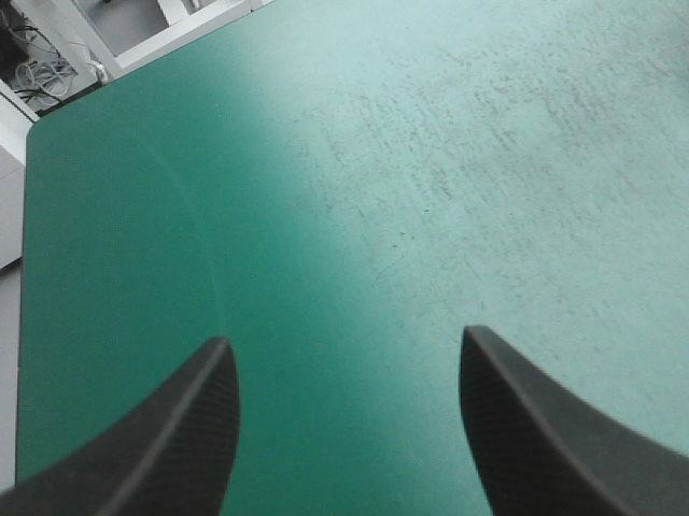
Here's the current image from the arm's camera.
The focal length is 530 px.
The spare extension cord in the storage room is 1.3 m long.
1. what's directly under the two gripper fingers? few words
the flat tabletop
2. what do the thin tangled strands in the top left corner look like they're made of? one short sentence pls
They look like plastic-coated cables.
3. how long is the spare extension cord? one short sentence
The spare extension cord is 1.3 m long.
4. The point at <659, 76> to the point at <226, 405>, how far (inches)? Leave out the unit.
19.7
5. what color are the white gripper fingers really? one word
Black
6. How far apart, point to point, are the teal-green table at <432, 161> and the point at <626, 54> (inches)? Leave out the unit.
8.0
